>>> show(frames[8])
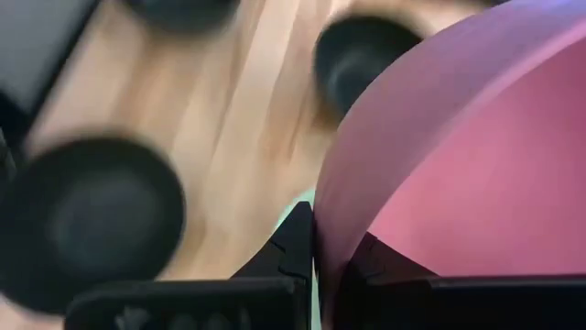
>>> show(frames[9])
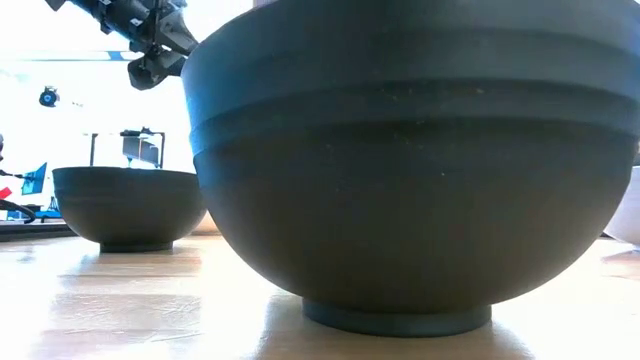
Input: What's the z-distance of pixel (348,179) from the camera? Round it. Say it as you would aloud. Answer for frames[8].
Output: eight centimetres
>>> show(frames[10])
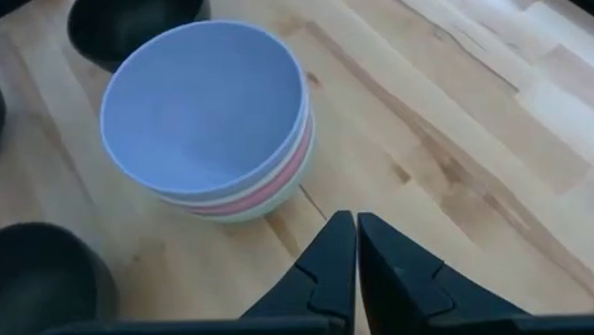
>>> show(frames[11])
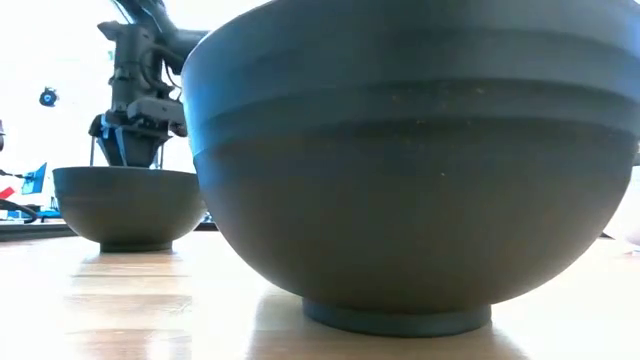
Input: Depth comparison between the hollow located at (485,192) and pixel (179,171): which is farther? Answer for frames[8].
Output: pixel (179,171)
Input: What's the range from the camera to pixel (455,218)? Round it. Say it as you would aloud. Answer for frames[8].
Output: thirteen centimetres
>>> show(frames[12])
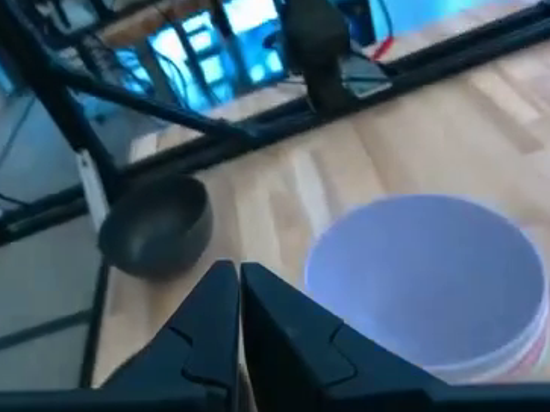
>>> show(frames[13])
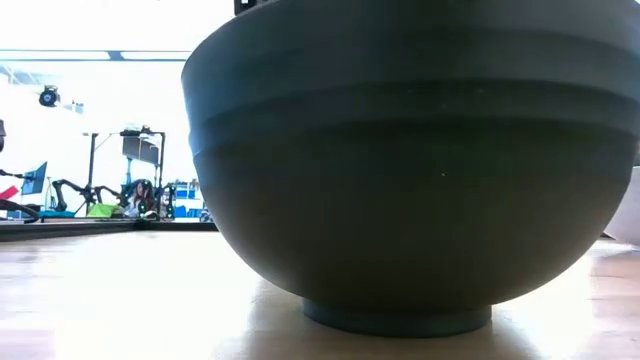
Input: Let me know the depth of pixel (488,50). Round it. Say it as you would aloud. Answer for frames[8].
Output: six centimetres
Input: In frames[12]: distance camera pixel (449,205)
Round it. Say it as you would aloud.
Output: thirty-nine centimetres
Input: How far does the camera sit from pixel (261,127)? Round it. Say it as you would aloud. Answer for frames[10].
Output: thirty-seven centimetres
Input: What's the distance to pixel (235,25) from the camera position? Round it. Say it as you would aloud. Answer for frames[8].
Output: thirty-seven centimetres
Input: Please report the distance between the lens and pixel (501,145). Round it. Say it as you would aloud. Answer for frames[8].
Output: twelve centimetres
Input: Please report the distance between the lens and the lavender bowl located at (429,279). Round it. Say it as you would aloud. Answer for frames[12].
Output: forty-one centimetres
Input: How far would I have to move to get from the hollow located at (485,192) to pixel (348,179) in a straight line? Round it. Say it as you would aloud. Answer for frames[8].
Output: nine centimetres
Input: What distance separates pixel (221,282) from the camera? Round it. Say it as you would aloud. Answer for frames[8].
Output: four centimetres
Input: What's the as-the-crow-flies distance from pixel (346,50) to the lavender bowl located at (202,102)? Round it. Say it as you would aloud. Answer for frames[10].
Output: eighteen centimetres
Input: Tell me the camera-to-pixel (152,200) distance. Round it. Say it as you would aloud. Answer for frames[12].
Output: sixty-four centimetres
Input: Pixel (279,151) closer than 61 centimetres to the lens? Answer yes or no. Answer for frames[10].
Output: yes
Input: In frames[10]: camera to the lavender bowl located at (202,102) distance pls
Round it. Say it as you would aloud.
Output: thirty-seven centimetres
